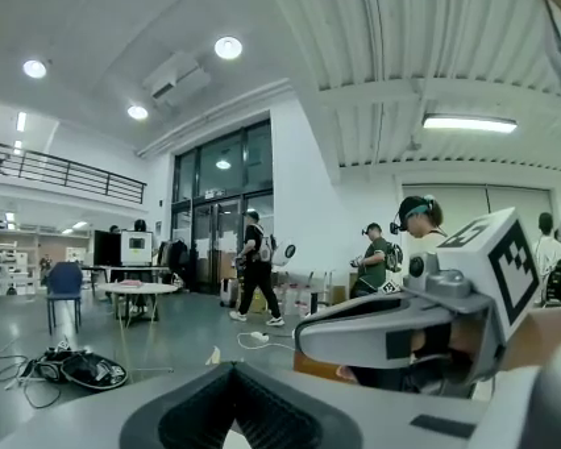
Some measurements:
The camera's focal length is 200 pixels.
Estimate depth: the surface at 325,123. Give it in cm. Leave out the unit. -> 223.4
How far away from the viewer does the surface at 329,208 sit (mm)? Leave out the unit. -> 3795
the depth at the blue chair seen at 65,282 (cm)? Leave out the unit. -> 140.3
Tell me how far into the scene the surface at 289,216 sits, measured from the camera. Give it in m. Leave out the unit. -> 3.994
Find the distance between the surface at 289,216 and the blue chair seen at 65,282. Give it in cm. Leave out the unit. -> 378.8
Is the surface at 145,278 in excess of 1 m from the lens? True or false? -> True
